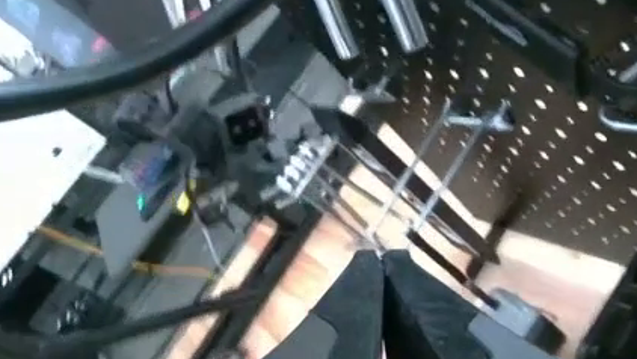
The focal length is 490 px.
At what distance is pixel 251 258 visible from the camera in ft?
2.934

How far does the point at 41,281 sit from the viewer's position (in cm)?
299.3

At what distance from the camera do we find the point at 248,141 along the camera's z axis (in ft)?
1.862

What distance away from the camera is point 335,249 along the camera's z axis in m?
0.725

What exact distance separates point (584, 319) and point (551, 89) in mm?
241

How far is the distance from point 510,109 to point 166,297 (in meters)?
3.275

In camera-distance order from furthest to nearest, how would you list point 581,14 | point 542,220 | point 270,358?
point 542,220
point 581,14
point 270,358

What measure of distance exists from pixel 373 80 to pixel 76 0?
1.194m

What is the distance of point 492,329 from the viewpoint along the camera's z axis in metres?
0.067

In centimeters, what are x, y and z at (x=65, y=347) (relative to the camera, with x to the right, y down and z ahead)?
(-33.9, 22.6, 66.2)

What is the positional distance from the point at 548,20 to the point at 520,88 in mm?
80

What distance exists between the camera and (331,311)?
0.244 feet

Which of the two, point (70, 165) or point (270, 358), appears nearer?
point (270, 358)

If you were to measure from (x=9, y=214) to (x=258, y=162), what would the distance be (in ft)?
8.417

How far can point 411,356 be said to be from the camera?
0.076 metres

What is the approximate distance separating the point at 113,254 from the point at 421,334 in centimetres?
118.7

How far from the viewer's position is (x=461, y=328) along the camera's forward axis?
6.8 cm

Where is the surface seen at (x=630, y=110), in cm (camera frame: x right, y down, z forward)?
(11.6, -2.5, 17.6)

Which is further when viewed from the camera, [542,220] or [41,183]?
[41,183]

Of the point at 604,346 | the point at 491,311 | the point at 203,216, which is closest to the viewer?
the point at 604,346

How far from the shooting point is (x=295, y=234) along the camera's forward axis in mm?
810

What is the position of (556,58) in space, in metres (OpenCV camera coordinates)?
(0.092, -0.047, 0.187)

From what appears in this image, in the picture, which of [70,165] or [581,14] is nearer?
[581,14]
